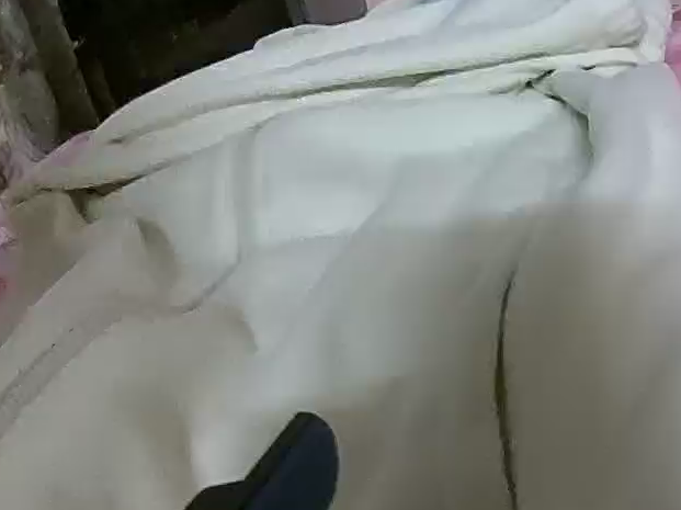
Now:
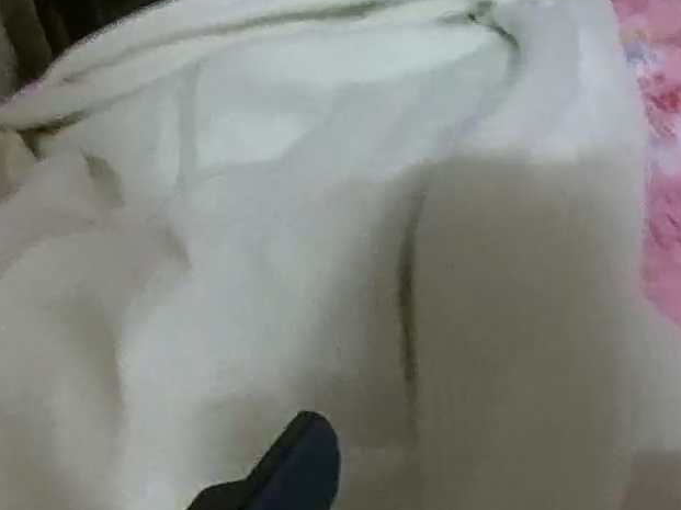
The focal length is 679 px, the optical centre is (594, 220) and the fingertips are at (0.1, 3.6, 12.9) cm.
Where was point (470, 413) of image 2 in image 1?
out of view
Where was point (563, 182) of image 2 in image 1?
[640, 267]
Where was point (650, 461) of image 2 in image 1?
out of view
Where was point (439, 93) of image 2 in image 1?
[503, 169]
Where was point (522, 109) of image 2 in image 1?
[593, 188]
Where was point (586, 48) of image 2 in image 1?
[655, 128]
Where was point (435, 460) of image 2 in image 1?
out of view
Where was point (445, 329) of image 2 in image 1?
[538, 428]
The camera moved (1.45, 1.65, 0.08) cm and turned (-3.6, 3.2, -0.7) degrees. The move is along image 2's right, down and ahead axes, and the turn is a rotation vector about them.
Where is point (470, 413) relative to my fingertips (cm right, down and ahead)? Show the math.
In image 1: out of view, so can't triangulate
Depth ≈ 14.6 cm
Right of the camera ≈ -2.8 cm
Down from the camera ≈ 4.3 cm
Offset = (right, down, depth) - fingertips = (-2.8, 4.3, 14.6) - (0.1, 3.6, 12.9) = (-2.9, 0.7, 1.7) cm
If I closed now, would that point be between the fingertips? maybe
